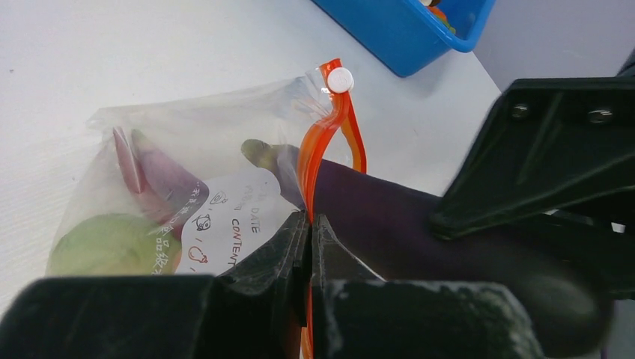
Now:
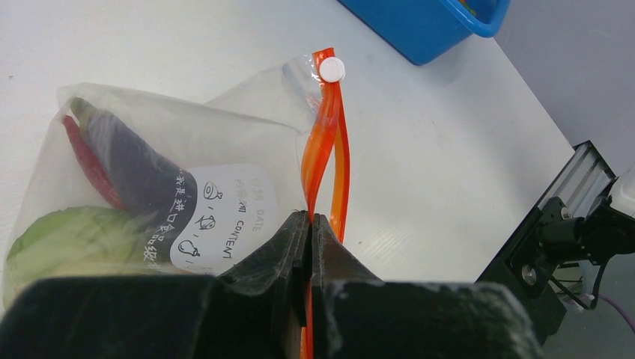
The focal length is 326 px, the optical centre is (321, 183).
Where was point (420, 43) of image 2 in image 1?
[403, 56]
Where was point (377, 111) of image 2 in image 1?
[361, 118]
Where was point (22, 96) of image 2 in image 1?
[20, 92]
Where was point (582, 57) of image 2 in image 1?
[555, 74]
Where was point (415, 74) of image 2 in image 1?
[399, 85]
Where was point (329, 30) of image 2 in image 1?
[318, 41]
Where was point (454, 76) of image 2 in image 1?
[436, 89]
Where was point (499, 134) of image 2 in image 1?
hidden
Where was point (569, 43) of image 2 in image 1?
[544, 61]
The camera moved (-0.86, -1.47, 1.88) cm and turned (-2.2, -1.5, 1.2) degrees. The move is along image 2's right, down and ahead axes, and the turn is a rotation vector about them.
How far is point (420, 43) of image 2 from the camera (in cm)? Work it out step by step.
Match in image 1: (403, 56)
Lens distortion: small
Without the rotation = (403, 56) rotated by (2.2, 1.5, -1.2) degrees = (411, 39)
Disparity in x = 411 - 420 = -9 px, too small to triangulate
Depth ~ 48.0 cm
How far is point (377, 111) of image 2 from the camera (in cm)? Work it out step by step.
Match in image 1: (361, 118)
Lens distortion: small
Without the rotation = (361, 118) rotated by (2.2, 1.5, -1.2) degrees = (369, 104)
Disparity in x = 369 - 377 = -8 px, too small to triangulate
Depth ~ 46.5 cm
